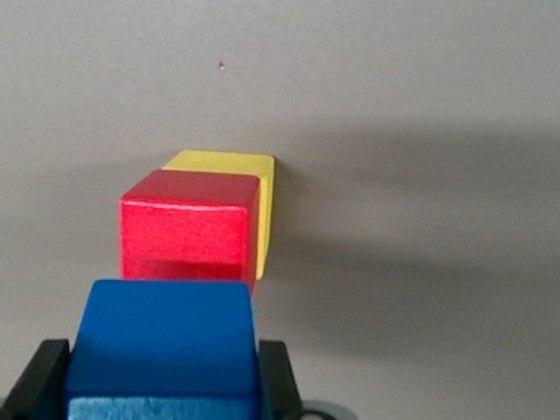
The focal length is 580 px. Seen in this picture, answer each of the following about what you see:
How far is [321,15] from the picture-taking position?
283 mm

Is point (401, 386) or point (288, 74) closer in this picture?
point (288, 74)

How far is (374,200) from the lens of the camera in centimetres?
30.9

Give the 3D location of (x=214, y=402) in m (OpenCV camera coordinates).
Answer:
(-0.015, 0.043, 0.134)

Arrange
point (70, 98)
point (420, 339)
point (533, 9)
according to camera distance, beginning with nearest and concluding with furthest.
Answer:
point (533, 9) < point (70, 98) < point (420, 339)

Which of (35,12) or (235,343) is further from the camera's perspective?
(35,12)

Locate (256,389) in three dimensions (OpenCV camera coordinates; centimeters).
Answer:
(-0.6, 4.1, 13.9)

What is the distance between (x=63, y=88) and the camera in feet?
0.983

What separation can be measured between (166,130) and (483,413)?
0.759 feet

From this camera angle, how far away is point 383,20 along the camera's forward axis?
0.926 ft

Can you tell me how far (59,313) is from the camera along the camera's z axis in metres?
0.341

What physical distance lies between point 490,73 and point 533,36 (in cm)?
2.4

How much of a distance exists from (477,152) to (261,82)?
0.112 metres

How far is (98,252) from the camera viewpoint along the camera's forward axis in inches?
12.90

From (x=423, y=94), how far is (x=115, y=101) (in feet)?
0.518

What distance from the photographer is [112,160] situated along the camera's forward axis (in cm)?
31.1

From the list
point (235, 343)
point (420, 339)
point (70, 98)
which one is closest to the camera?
point (235, 343)

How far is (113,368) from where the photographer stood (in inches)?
5.37

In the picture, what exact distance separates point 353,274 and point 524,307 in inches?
3.47

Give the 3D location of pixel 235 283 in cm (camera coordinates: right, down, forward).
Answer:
(-1.3, 2.1, 17.3)

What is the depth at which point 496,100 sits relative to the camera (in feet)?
0.955

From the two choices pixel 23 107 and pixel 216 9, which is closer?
pixel 216 9

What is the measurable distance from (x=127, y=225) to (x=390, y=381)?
192mm
